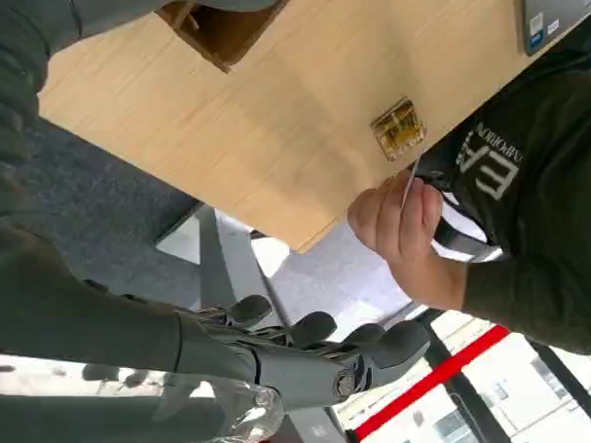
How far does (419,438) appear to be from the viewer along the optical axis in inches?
132.21

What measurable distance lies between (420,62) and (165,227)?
129.1cm

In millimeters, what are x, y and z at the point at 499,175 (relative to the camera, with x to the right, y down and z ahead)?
(400, -90, 805)

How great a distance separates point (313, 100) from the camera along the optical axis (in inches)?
17.33

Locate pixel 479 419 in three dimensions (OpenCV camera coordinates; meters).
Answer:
(1.396, 1.500, 3.090)

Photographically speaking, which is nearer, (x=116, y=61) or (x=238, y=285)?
(x=116, y=61)

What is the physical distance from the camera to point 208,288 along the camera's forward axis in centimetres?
138.1

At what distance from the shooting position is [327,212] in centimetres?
59.8

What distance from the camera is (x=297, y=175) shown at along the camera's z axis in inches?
20.23

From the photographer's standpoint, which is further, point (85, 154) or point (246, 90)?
point (85, 154)

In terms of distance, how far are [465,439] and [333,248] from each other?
7.070 feet

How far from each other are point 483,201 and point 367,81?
52.9cm

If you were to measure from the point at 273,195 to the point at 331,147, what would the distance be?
9.2 centimetres

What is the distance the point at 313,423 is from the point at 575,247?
845 mm

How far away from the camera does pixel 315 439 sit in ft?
3.69

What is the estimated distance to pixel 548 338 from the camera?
25.88 inches

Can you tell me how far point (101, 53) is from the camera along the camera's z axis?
32.0 centimetres

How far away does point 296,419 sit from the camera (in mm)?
1132

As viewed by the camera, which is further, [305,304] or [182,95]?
[305,304]

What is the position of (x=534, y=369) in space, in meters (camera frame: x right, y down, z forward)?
(1.847, 1.146, 3.139)

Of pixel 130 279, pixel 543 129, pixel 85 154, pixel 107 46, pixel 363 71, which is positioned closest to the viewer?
pixel 107 46

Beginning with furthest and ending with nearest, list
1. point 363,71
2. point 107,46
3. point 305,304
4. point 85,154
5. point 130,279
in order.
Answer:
point 305,304 > point 130,279 > point 85,154 > point 363,71 > point 107,46

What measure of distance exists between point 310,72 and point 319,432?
1.06 m
